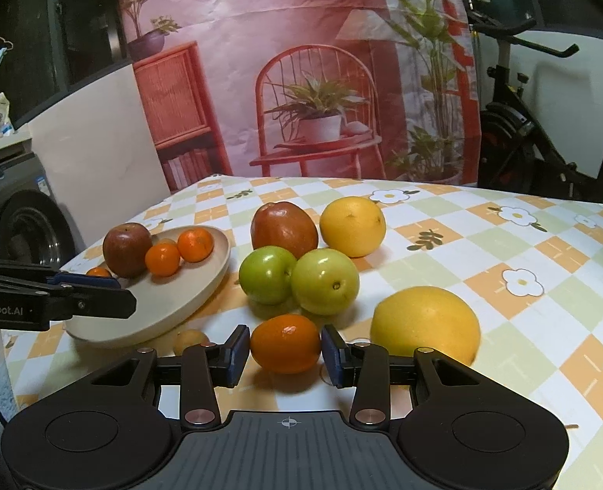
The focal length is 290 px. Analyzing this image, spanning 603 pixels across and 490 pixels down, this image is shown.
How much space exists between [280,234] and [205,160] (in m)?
0.713

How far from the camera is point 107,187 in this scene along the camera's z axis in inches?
41.69

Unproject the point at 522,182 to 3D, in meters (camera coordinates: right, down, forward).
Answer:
(0.937, -0.282, 0.944)

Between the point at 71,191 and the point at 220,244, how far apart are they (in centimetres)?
121.4

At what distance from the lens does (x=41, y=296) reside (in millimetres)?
96

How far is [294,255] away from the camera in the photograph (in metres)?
0.244

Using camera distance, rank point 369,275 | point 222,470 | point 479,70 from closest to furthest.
1. point 222,470
2. point 369,275
3. point 479,70

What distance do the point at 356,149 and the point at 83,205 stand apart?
119.7 centimetres

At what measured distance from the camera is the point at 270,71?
77.4cm

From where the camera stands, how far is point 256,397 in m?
0.156

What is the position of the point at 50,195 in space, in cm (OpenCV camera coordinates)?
(-114.9, -25.5, 94.9)

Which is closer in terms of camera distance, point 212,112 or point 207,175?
point 212,112

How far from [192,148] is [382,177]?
66.8 centimetres

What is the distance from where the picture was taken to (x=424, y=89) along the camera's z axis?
897 mm

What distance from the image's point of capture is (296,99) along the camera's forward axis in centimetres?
83.4

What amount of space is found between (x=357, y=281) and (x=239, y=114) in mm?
784

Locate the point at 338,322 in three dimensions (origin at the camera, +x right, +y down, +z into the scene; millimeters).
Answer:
(27, 55, 201)

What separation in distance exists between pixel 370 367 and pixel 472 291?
0.163 m

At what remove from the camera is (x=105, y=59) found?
2.999ft

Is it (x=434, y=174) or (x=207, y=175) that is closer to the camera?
(x=207, y=175)

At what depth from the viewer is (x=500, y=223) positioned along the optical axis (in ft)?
0.915

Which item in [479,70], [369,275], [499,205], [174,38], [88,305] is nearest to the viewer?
[88,305]

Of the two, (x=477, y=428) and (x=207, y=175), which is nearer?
(x=477, y=428)
